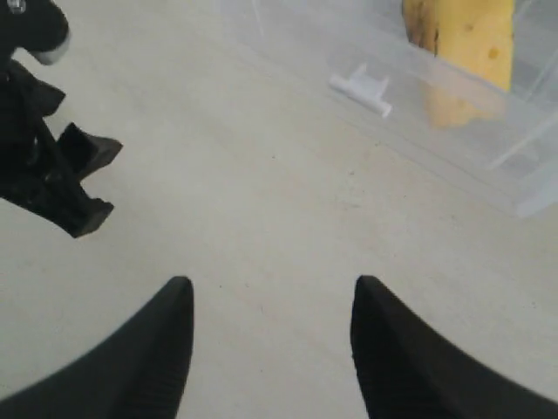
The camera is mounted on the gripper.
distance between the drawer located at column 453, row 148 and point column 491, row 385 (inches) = 13.1
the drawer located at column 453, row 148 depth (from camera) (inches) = 14.7
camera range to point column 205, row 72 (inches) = 16.4
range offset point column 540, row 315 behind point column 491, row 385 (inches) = 9.5
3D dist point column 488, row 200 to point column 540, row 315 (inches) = 3.6
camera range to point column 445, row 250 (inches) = 13.1
